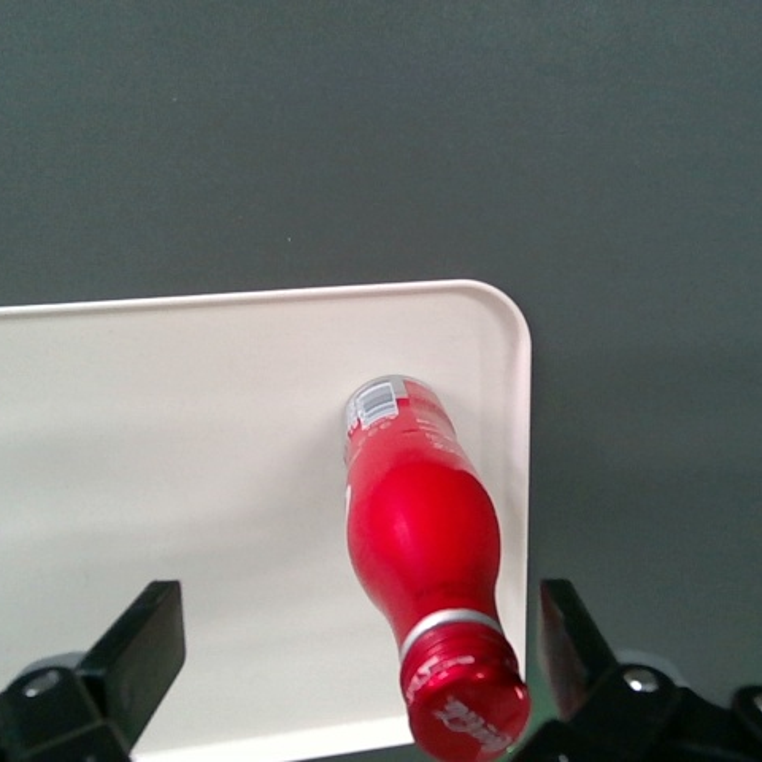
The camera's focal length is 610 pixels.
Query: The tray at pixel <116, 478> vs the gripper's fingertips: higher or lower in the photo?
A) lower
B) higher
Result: B)
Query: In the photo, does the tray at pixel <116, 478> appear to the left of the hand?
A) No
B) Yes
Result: B)
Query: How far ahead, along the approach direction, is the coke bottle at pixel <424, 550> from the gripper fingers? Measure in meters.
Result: 0.014 meters
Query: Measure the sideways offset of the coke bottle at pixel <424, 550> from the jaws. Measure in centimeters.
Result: 1.8 centimeters right
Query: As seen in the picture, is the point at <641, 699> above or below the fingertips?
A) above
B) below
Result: B)
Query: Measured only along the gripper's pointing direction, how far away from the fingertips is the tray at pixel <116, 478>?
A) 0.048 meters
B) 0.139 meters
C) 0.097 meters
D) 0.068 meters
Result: B)
